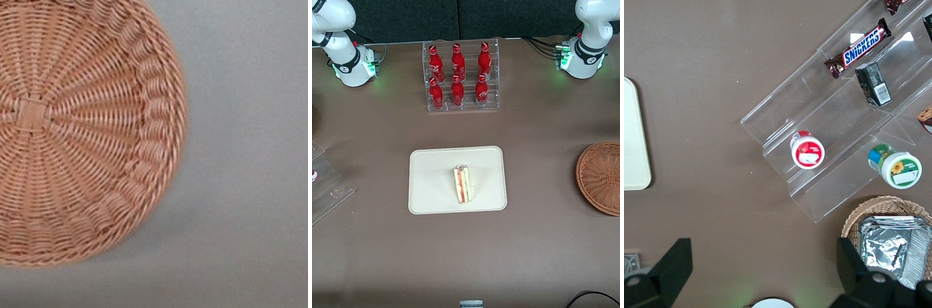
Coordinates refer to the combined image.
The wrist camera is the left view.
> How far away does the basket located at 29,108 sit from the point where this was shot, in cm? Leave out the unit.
57.9
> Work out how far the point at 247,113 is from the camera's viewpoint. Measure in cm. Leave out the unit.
62.0
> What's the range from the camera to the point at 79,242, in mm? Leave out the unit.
565
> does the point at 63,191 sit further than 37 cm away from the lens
Yep.
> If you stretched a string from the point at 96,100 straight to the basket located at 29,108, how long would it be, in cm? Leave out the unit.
6.8
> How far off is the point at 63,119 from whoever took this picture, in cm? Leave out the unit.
58.4
